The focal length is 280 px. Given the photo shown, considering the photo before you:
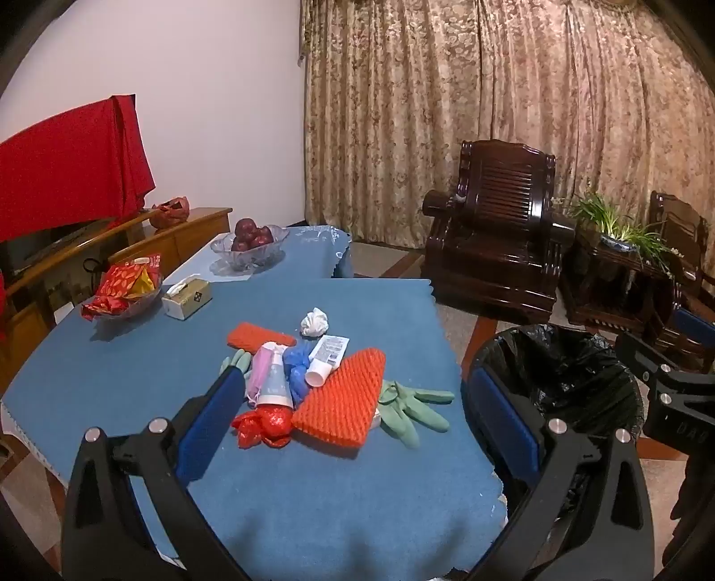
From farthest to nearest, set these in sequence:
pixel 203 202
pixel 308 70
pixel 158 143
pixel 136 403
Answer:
pixel 308 70 → pixel 203 202 → pixel 158 143 → pixel 136 403

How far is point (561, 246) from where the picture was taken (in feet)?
3.757

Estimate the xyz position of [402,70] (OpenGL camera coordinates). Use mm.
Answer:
(371, 1898, -1752)

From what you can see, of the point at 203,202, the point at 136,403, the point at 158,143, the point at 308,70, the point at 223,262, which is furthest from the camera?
the point at 308,70

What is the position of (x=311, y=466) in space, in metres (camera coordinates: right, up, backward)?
(-0.060, -0.217, -0.293)

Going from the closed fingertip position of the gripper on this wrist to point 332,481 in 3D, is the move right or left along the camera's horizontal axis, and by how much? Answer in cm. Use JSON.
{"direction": "left", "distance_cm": 3.2}

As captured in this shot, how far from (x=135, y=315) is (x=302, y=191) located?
242.0 cm

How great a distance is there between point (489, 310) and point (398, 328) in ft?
3.889

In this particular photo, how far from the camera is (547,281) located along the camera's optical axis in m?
1.178

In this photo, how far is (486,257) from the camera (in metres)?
1.322

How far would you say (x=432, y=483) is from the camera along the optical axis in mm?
265

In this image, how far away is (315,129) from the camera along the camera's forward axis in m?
2.372

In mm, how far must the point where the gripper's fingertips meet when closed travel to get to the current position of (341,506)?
237

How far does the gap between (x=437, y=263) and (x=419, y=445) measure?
127.9 centimetres

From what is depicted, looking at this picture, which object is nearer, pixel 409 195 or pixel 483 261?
pixel 483 261

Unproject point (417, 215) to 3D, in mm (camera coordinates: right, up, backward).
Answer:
(515, 687, -2308)

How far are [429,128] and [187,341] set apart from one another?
7.379 ft

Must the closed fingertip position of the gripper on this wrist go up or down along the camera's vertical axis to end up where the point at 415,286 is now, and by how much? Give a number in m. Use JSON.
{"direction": "up", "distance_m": 0.052}

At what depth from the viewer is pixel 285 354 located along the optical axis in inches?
14.52

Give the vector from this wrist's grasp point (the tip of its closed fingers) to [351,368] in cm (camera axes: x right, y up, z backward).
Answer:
(-1.0, -7.1, -25.0)

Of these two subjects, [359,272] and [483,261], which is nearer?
[483,261]

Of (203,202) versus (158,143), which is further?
(203,202)

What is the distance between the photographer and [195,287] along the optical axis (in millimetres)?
614

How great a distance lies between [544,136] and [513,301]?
132.2 cm

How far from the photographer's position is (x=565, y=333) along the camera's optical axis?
438 mm

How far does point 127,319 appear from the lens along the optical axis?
1.898 feet

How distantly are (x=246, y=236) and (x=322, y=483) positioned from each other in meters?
0.744
